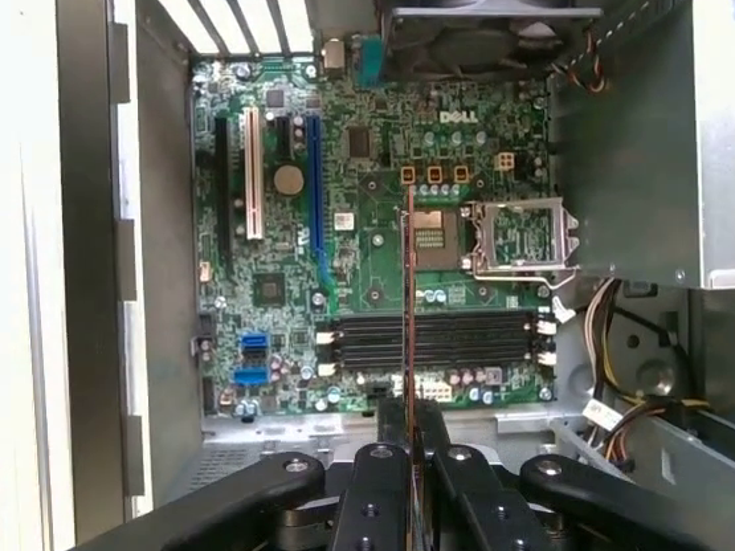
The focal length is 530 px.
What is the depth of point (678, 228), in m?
0.238
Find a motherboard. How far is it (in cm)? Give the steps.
Pixel: (310, 155)
Endpoints: (372, 86), (374, 406)
Span in pixels = sqrt((374 - 372)^2 + (406 - 86)^2) = 320 px
Actual span ≈ 21.9 cm
Distance from the camera = focal length * actual span / span in pixels = 530 * 21.9 / 320 = 36.3 cm
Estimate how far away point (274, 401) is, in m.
0.354
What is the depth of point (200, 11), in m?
0.283
